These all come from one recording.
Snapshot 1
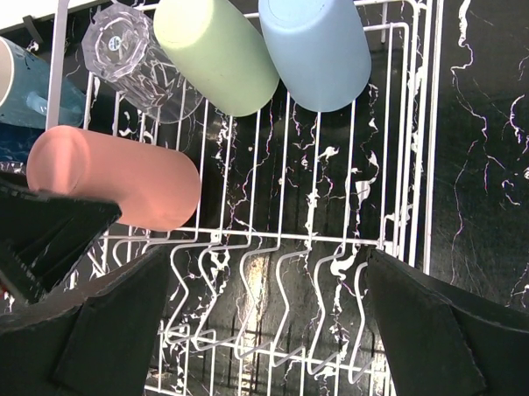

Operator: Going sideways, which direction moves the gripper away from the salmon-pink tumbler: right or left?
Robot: right
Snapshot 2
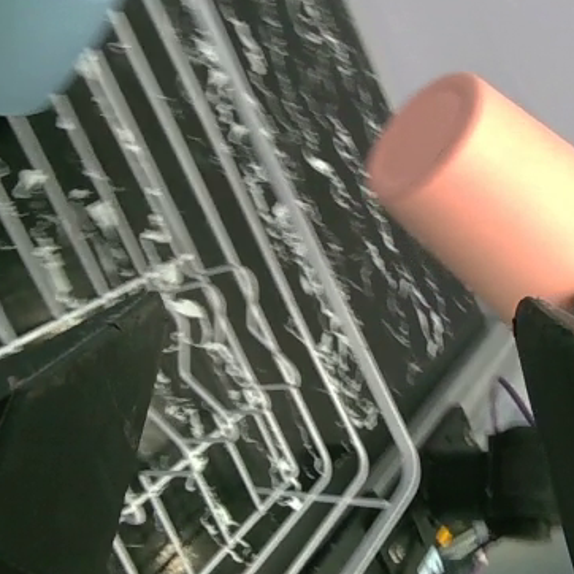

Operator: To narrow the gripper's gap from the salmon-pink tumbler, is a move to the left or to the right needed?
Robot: right
